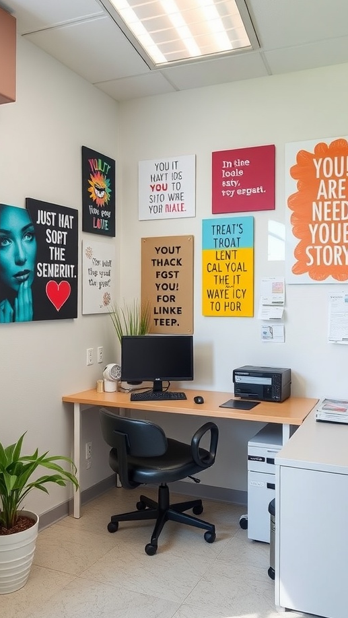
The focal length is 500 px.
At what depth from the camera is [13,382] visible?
2775 millimetres

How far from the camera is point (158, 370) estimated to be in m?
3.33

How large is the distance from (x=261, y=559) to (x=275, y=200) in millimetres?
2111

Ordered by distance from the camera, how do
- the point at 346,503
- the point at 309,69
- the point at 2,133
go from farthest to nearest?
1. the point at 309,69
2. the point at 2,133
3. the point at 346,503

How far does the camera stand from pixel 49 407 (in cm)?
306

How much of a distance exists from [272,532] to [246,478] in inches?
36.2

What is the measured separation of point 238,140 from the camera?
11.1 feet

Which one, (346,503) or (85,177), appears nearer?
(346,503)

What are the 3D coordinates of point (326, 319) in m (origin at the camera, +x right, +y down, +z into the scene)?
(0.95, 0.06, 3.13)

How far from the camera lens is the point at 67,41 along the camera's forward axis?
2840mm

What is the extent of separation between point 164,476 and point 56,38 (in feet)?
8.14

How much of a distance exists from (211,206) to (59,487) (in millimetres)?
2071

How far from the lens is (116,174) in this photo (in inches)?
148

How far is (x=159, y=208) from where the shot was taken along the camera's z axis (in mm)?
3636

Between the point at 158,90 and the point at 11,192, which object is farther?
the point at 158,90

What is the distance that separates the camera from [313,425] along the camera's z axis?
2602mm

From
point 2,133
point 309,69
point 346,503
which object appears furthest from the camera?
point 309,69

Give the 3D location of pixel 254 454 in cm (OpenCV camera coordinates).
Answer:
(45, 81, 284)

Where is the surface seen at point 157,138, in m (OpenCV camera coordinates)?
(-0.12, -1.24, 3.64)

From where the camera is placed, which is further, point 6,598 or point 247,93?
point 247,93

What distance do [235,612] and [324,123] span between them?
2.73 m

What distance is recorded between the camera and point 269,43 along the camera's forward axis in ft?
9.30

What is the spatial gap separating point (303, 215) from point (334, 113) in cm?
65
